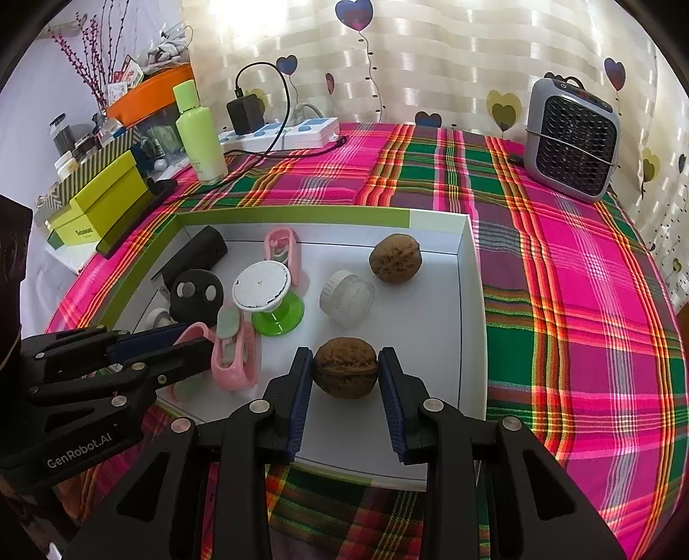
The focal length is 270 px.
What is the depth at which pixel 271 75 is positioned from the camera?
1.287 ft

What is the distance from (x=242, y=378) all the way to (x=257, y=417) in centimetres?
5.4

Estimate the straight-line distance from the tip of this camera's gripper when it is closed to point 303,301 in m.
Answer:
0.05

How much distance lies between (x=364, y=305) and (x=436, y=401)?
7.1cm

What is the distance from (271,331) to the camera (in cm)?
14.8

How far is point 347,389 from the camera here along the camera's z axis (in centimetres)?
10.8

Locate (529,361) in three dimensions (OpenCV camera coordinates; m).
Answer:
(0.105, 0.041, 0.119)

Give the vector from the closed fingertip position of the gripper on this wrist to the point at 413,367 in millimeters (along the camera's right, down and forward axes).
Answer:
(35, 4, 0)

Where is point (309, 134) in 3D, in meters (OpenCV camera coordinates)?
(-0.045, -0.210, 0.315)

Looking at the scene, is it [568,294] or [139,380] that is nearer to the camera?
[139,380]

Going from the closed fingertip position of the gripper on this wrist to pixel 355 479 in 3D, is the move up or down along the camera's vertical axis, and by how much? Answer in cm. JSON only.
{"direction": "down", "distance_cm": 3.8}

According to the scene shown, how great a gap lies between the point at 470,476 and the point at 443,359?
85 mm

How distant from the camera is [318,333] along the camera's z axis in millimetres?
149

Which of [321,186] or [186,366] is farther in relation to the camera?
[321,186]

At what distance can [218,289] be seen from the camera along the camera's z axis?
0.16m

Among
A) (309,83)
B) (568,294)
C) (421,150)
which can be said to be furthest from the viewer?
(309,83)

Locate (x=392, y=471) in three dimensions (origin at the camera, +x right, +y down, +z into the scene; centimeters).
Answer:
(2.3, 8.4, 9.9)

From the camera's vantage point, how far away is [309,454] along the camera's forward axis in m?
0.11

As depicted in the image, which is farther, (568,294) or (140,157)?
(140,157)

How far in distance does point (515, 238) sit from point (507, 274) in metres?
0.04

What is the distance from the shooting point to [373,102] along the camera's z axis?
379 millimetres

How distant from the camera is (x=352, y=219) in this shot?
6.64 inches

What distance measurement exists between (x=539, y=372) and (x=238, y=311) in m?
0.17

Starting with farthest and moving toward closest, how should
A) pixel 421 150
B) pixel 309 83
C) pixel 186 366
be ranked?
pixel 309 83, pixel 421 150, pixel 186 366

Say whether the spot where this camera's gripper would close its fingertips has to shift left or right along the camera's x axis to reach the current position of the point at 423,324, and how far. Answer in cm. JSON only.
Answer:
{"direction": "right", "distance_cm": 4.5}

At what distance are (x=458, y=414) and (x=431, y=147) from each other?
328 mm

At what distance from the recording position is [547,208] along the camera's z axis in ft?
0.66
